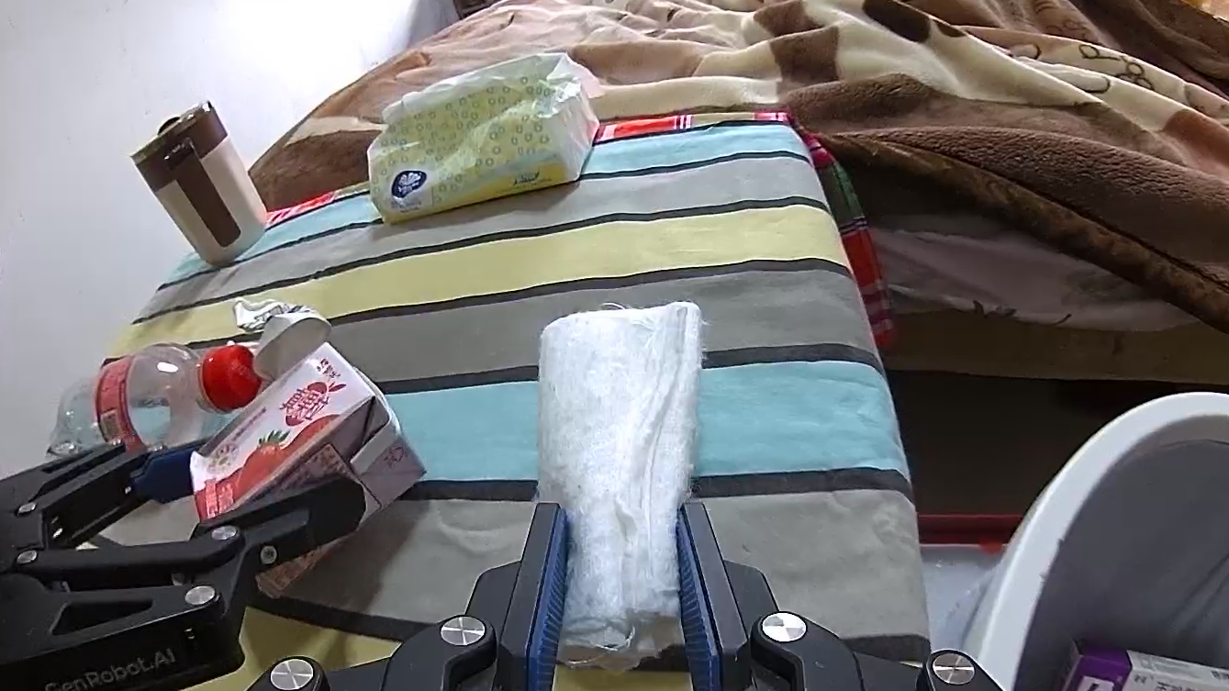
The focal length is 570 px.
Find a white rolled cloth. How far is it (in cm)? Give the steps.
Pixel: (615, 417)
Opposite edges: (539, 481), (690, 487)
Apparent span = √((690 - 539)² + (487 - 481)²) = 151 px
Physical span ≈ 3.6 cm
Depth = focal length · physical span / apparent span = 570 · 3.6 / 151 = 13.6 cm
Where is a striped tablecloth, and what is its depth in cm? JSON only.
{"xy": [625, 232], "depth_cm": 26.0}
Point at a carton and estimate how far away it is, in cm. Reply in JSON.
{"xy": [294, 436], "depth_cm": 15.1}
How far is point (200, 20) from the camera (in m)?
0.929
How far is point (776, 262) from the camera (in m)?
0.221
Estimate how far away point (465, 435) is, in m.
0.196
